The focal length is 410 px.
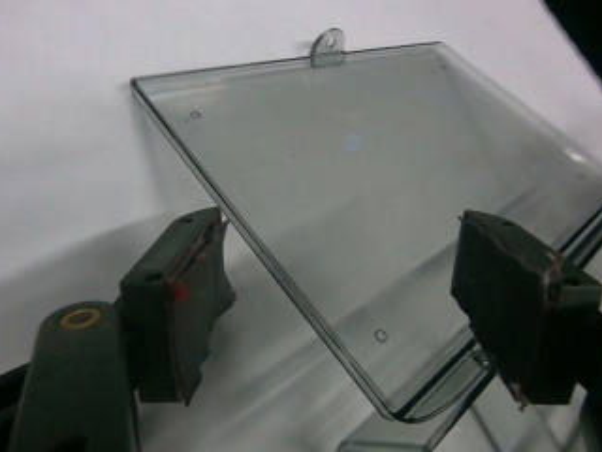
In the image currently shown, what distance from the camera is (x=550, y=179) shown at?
0.803 ft

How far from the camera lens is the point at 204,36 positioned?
157 mm

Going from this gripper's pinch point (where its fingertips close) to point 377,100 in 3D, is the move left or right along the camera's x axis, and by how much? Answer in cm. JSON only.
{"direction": "right", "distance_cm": 2.6}

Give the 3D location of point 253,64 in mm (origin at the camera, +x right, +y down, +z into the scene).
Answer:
(-19, -65, 164)

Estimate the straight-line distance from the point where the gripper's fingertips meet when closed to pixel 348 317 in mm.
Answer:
37

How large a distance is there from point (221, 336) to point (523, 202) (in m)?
0.18

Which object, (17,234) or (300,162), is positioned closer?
(17,234)

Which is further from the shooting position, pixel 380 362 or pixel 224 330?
pixel 380 362

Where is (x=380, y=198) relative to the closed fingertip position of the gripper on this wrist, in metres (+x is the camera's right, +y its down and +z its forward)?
(0.022, -0.018, 0.057)

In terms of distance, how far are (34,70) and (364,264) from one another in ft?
0.41

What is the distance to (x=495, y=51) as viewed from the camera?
0.28 metres

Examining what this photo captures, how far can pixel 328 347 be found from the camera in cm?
13.2

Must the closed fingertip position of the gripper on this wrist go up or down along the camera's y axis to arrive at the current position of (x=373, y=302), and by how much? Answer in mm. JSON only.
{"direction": "down", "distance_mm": 21}

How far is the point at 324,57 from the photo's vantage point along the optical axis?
187 millimetres

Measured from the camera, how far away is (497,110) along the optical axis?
247mm

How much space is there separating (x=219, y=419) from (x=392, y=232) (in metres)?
0.10

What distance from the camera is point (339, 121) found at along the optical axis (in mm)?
175

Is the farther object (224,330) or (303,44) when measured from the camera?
(303,44)

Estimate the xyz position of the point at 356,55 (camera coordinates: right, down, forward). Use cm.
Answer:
(2.7, -8.4, 19.9)

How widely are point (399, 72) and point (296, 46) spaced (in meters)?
0.06

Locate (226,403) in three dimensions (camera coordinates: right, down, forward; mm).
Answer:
(-20, 49, 111)

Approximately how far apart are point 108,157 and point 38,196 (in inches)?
0.87

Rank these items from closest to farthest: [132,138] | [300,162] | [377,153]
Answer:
1. [132,138]
2. [300,162]
3. [377,153]

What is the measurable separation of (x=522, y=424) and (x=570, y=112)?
247 mm

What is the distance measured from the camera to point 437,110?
21.5 cm

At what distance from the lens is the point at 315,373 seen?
4.96 inches

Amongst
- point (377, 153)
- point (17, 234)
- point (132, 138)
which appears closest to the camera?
point (17, 234)
